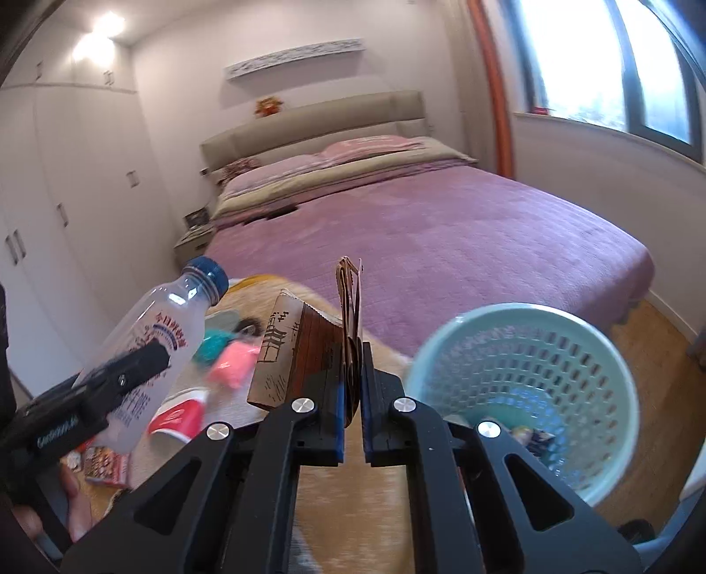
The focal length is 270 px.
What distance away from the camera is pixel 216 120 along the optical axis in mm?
1742

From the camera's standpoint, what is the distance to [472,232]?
0.835 m

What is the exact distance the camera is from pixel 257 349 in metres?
0.284

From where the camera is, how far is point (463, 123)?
2.142 m

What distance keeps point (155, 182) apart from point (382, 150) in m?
1.876

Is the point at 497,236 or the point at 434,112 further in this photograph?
the point at 434,112

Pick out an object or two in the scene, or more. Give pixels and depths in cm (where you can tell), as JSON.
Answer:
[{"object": "long white shelf", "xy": [295, 58], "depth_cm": 156.8}, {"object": "floor", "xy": [649, 348]}, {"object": "bed", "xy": [441, 230], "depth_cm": 89.0}]

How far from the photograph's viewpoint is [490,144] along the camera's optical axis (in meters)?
1.859

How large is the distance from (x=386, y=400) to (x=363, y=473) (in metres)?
0.136

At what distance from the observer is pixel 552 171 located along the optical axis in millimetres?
1463

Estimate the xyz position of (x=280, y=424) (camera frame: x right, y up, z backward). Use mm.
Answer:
(-21, -39, -68)

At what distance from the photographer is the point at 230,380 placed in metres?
0.249

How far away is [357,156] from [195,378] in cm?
161.8

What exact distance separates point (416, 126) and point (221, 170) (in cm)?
164.1

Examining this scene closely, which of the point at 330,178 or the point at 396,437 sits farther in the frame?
the point at 330,178

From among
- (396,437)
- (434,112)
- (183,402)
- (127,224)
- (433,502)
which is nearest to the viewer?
(433,502)

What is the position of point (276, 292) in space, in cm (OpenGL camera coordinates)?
(-11.1, -0.8, -38.3)

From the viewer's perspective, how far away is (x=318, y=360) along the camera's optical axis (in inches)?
5.18
